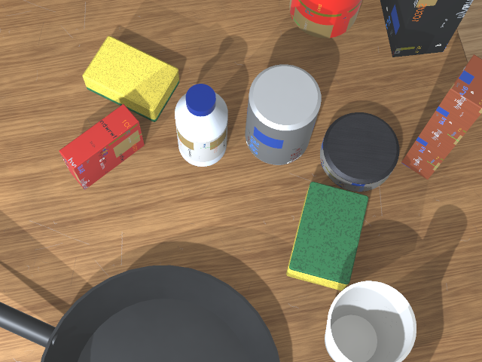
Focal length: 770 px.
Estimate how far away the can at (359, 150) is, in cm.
84.7
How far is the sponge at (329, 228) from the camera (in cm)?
81.7
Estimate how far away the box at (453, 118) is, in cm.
72.7
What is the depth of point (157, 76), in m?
0.87
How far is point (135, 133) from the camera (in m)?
0.83
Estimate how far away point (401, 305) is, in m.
0.73
